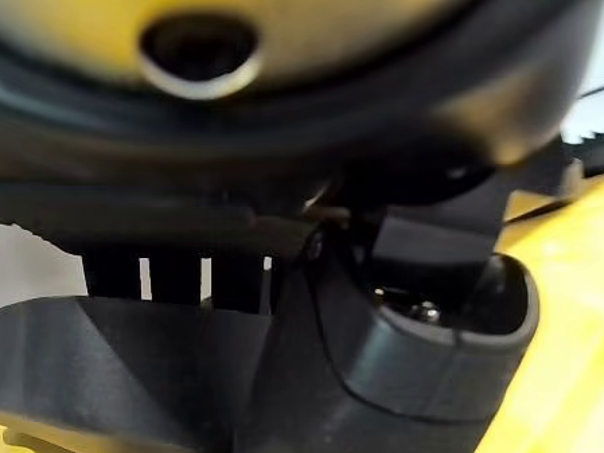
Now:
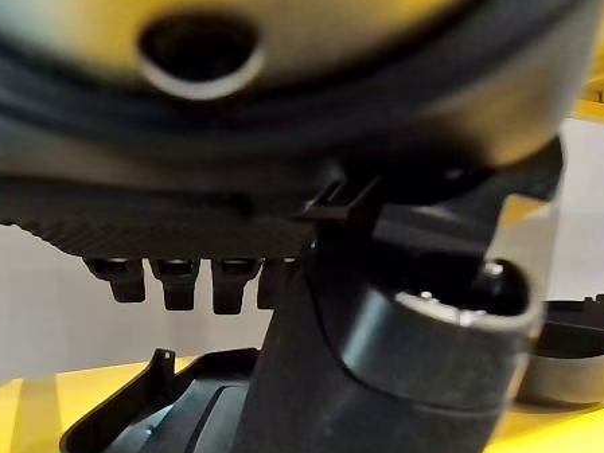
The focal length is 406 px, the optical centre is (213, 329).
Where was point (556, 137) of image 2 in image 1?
on the gripper
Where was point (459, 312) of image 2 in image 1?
moved
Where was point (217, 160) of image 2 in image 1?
on the gripper
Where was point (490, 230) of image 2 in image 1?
on the gripper
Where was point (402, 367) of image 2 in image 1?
on the gripper
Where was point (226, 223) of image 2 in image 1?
on the gripper
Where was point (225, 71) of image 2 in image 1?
on the gripper
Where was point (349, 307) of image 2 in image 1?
on the gripper
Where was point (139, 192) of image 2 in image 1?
on the gripper
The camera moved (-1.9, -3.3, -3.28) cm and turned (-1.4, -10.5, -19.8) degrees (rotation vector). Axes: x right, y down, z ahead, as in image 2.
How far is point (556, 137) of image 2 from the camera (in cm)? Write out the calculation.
In image 1: it moves with the camera, so can't triangulate
Depth: about 5.8 cm
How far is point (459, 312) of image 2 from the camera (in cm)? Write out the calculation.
In image 1: it moved, so can't triangulate
Depth: about 5.7 cm
